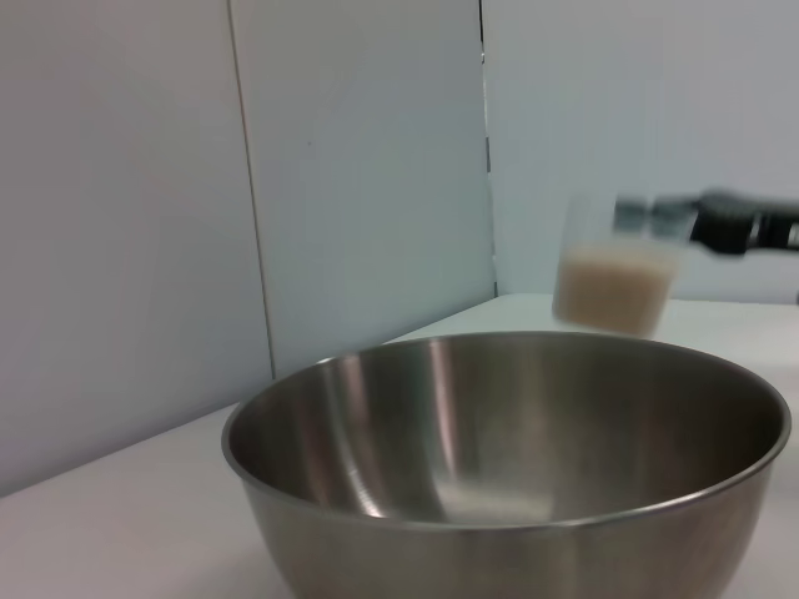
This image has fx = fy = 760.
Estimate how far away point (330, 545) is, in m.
0.236
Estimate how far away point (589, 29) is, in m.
0.877
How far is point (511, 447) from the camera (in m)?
0.407
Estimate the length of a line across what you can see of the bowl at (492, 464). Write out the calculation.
Actual size ≈ 17.7 cm
Edges: (231, 466), (770, 466)
Size in the image = 770 - 231 = 539 px
